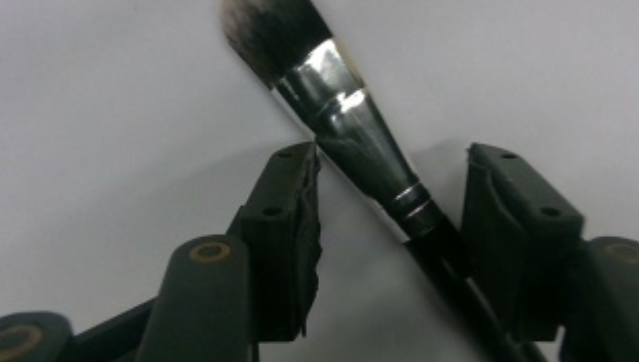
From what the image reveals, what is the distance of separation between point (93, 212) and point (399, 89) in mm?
78

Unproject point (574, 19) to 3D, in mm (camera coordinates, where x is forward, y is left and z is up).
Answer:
(102, -61, 38)

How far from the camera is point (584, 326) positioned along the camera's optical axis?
0.062 meters

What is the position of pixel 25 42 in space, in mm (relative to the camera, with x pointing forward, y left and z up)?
(110, 67, 32)

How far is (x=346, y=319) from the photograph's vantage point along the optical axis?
110 mm

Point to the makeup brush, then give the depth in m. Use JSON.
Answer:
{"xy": [358, 132], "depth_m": 0.096}

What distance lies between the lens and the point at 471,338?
0.108 m

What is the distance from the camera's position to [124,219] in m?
0.111

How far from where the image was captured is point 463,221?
0.096 metres

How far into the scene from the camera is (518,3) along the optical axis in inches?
4.04

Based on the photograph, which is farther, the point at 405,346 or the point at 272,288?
the point at 405,346

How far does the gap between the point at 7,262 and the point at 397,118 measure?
0.326ft

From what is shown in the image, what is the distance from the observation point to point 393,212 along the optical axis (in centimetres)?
9.6

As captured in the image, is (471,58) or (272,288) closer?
(272,288)

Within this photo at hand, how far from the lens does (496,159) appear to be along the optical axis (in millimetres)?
85

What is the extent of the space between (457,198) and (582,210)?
0.034m

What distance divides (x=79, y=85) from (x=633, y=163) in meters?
0.134
